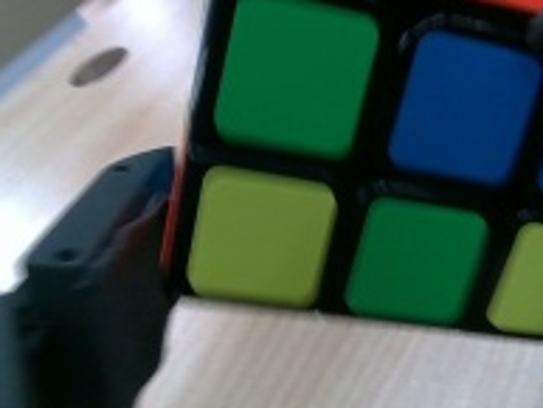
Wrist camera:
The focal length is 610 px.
Question: does the spot at pixel (437, 389) exceed 9 cm in distance from the camera
Answer: Yes.

Question: Can you tell how far the spot at pixel (462, 1) is from the camera? Round it.
Answer: 7 cm.

Question: camera to the spot at pixel (26, 223) longer than camera to the spot at pixel (181, 46)?
Answer: No.

Question: Distance of the spot at pixel (263, 173) from the lens? Round it.
Answer: 8 cm.

Question: the depth at the spot at pixel (229, 195)? Round it.
Answer: 8 cm.

